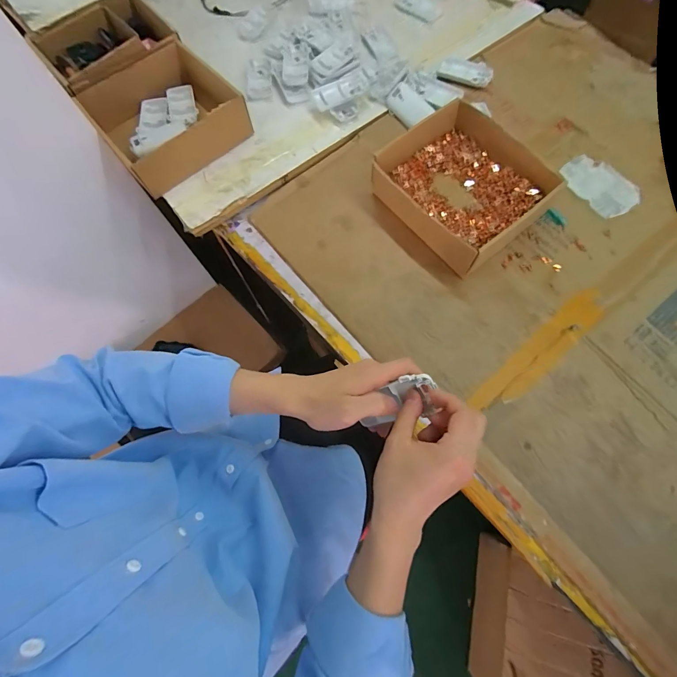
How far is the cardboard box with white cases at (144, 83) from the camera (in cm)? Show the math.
Edge pixels: (112, 150), (222, 77)
Real span ≈ 22.0 cm
Span in pixels = √((222 − 112)² + (150 − 77)²) = 132 px
Focal length ≈ 350 px
Depth = focal length × real span ÷ span in pixels = 350 × 22.0 ÷ 132 = 58.3 cm
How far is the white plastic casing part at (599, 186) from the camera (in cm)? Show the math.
Edge pixels: (567, 162), (630, 210)
Real span ≈ 12.6 cm
Span in pixels = √((630 − 567)² + (210 − 162)²) = 79 px
Depth = focal length × real span ÷ span in pixels = 350 × 12.6 ÷ 79 = 55.8 cm
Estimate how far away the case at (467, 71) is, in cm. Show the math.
Edge pixels: (436, 70), (493, 77)
Real span ≈ 10.5 cm
Span in pixels = √((493 − 436)² + (77 − 70)²) = 57 px
Depth = focal length × real span ÷ span in pixels = 350 × 10.5 ÷ 57 = 64.5 cm
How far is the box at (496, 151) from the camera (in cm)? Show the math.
Edge pixels: (408, 129), (518, 234)
Real span ≈ 22.5 cm
Span in pixels = √((518 − 408)² + (234 − 129)²) = 152 px
Depth = focal length × real span ÷ span in pixels = 350 × 22.5 ÷ 152 = 51.8 cm
